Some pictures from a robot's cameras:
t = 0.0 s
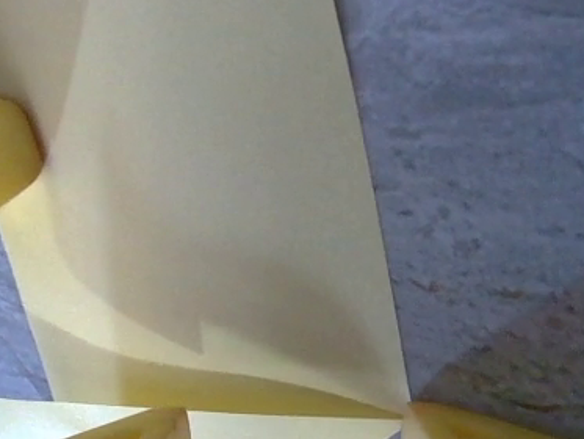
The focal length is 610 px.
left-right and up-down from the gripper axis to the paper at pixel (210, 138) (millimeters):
13 to the left, 41 up
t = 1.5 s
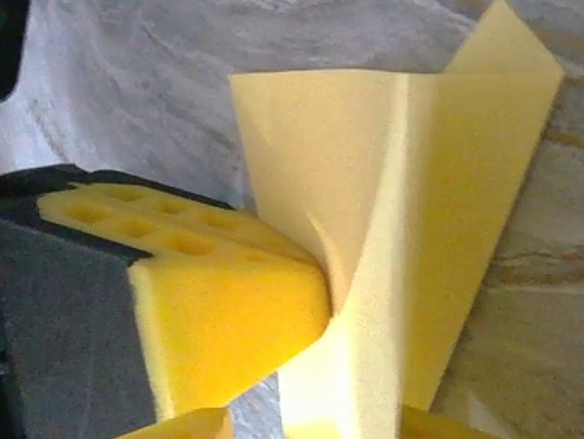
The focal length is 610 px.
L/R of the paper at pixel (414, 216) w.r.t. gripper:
right
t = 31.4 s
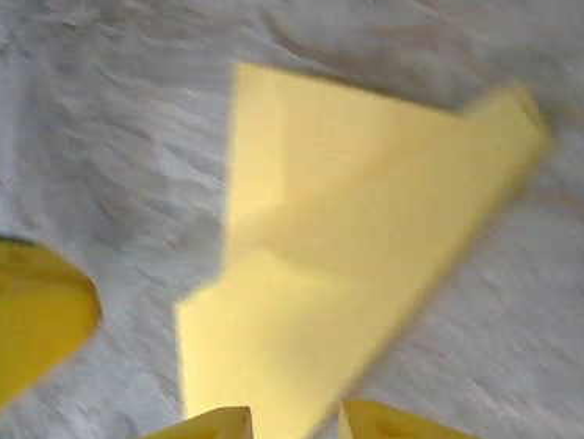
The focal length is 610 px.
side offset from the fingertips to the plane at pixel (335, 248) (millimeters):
11 to the right
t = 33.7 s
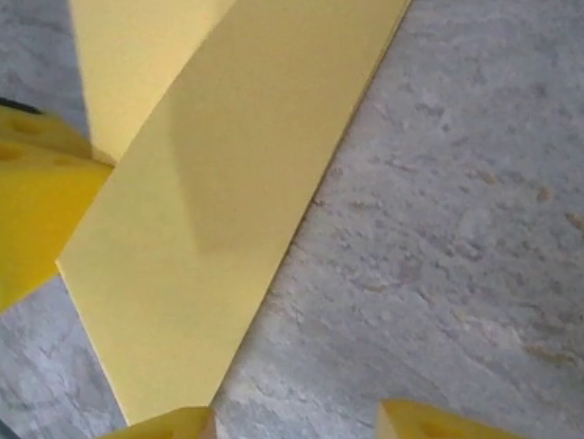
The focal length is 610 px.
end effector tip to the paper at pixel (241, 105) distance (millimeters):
61
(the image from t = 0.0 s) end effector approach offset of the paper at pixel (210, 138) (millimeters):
18
